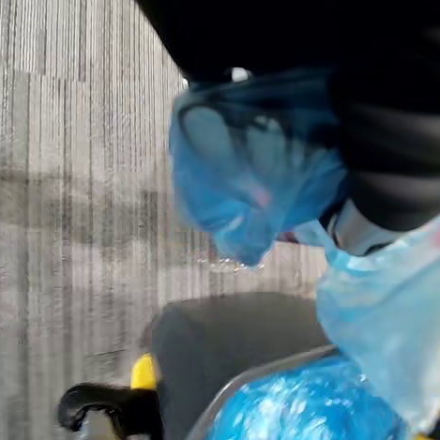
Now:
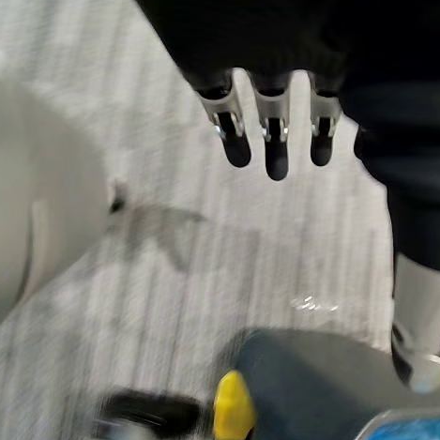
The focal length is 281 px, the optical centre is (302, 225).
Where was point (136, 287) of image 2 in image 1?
[4, 273]
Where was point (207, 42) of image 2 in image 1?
on the gripper
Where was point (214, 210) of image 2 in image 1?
[92, 173]
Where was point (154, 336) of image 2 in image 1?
[39, 324]
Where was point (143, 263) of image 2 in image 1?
[7, 244]
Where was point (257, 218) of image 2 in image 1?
[152, 177]
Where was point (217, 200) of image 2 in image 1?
[94, 161]
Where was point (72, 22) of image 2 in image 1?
out of view
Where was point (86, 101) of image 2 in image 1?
out of view
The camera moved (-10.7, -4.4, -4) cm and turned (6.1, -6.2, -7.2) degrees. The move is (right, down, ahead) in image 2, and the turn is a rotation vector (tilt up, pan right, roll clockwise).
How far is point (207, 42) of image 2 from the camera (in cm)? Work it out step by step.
Match in image 1: it moves with the camera, so can't triangulate
Depth ≈ 6.8 cm
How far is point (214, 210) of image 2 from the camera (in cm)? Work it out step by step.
Match in image 1: (92, 173)
Lens distortion: small
With the camera's turn undone = (92, 173) rotated by (-6.1, 6.2, 7.2) degrees = (145, 184)
Parallax in x = 145 − 214 = -69 px
Pixels from centre = 145 − 302 = -157 px
Depth = (focal length × move right − pixels from centre × move ahead) ÷ parallax = (281 × (-10.7) − (-157) × (-4)) ÷ (-69) = (-3006.7 − 628) ÷ (-69) = -3634.7 ÷ (-69) = 52.7 cm
